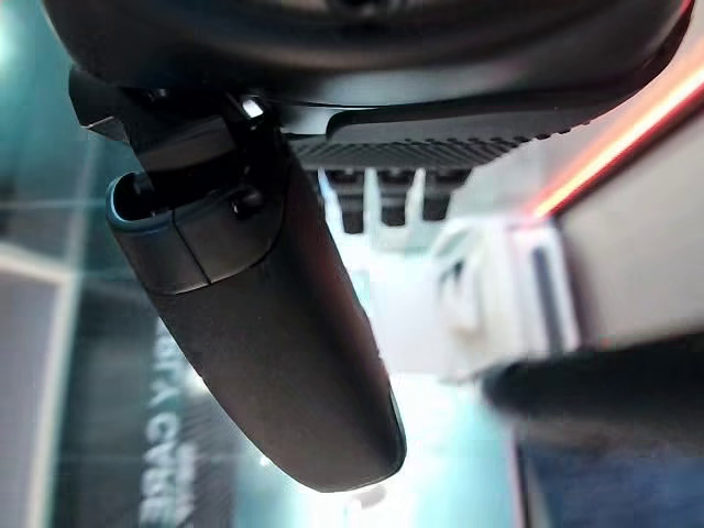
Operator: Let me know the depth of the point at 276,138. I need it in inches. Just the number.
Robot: 2.3
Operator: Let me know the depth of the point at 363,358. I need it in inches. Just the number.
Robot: 3.2
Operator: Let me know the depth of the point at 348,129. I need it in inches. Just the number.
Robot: 2.2
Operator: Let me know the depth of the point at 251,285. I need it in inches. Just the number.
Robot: 2.5
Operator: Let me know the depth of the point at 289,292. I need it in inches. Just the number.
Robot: 2.6
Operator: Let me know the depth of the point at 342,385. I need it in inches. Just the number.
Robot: 3.1
